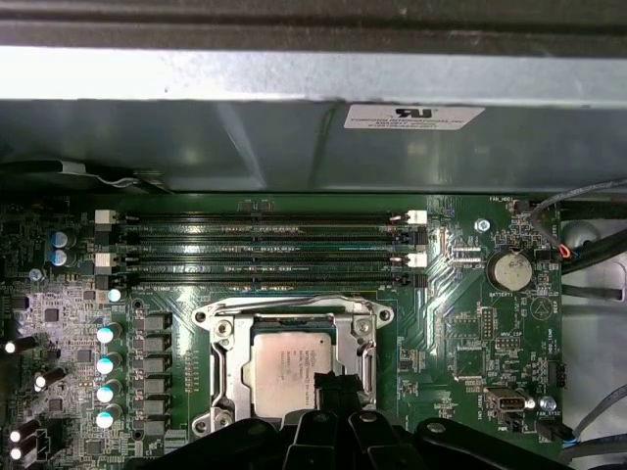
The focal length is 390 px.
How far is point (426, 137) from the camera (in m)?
0.107
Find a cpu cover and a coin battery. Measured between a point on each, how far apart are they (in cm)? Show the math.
Cpu cover: pixel (295, 317), depth ~ 19.5 cm
Coin battery: pixel (508, 269), depth ~ 19.8 cm
Offset across the image ~ 11.2 cm
Depth offset = 19.8 - 19.5 = 0.3 cm
Distance = sqrt(offset across the image**2 + depth offset**2) = sqrt(11.2**2 + 0.3**2) = 11.2 cm
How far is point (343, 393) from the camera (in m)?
0.134
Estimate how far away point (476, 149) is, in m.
0.120
